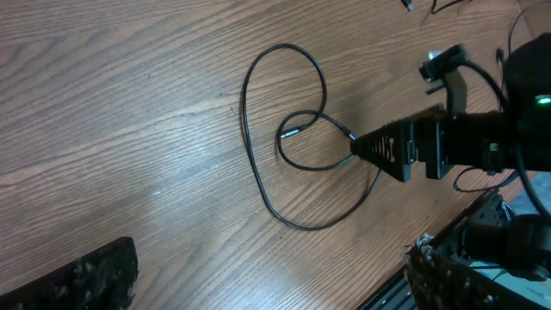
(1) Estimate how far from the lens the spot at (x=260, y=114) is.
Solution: About 0.395 m.
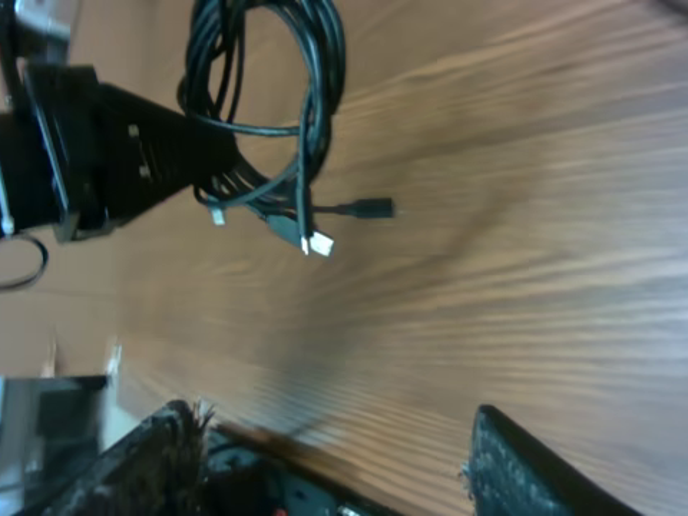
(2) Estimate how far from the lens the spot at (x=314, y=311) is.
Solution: About 0.470 m.
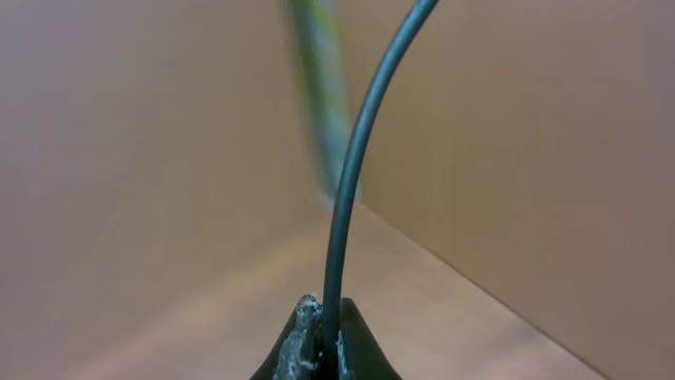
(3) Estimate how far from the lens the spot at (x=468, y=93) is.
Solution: About 0.367 m.
